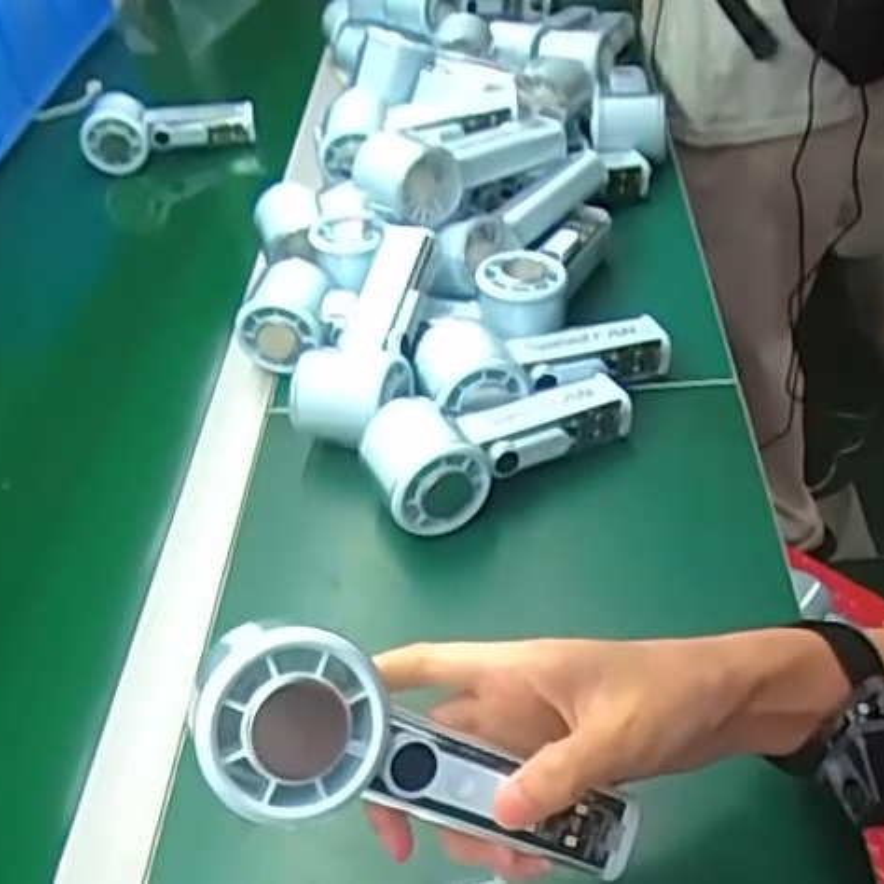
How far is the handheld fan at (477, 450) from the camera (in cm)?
58.4
